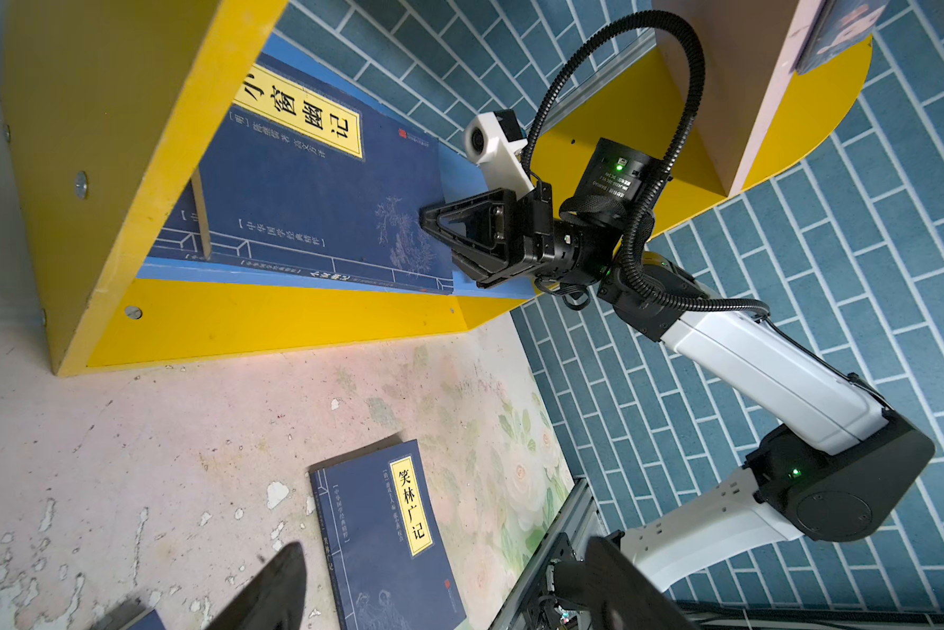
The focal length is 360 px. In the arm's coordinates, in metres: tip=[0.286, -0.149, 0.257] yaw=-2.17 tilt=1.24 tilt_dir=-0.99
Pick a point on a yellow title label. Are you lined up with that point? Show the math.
Yellow title label: at (272, 96)
Going straight down, the gripper lands at: (148, 590)
Offset right in the picture ≈ -0.073 m, ignoring height (the point only appears right of the landing spot because of the viewpoint)
Offset up in the picture ≈ 0.222 m
Picture right, in the arm's axes = (cos(yaw), sin(yaw)) = (cos(-2.17), sin(-2.17)) = (-0.564, -0.826)
Picture up, in the arm's axes = (-sin(yaw), cos(yaw)) = (0.826, -0.564)
Move = offset right × picture right + offset up × picture up = -0.073 × (-0.564, -0.826) + 0.222 × (0.826, -0.564) = (0.225, -0.065) m
New position = tip + move = (0.286, -0.149) + (0.225, -0.065) = (0.511, -0.214) m
Length of the move = √(0.225² + (-0.065)²) = 0.234 m
Lined up (within 0.02 m)? 0.234 ≥ 0.02, so no
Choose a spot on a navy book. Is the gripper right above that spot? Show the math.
Navy book: at (392, 578)
Going straight down, the gripper lands at: (148, 590)
Offset right in the picture ≈ 0.198 m
Offset up in the picture ≈ 0.014 m
Picture right, in the arm's axes = (cos(yaw), sin(yaw)) = (cos(-2.17), sin(-2.17)) = (-0.564, -0.826)
Picture up, in the arm's axes = (-sin(yaw), cos(yaw)) = (0.826, -0.564)
Move = offset right × picture right + offset up × picture up = 0.198 × (-0.564, -0.826) + 0.014 × (0.826, -0.564) = (-0.100, -0.171) m
New position = tip + move = (0.286, -0.149) + (-0.100, -0.171) = (0.186, -0.320) m
Length of the move = √((-0.100)² + (-0.171)²) = 0.198 m
Lined up (within 0.02 m)? 0.198 ≥ 0.02, so no
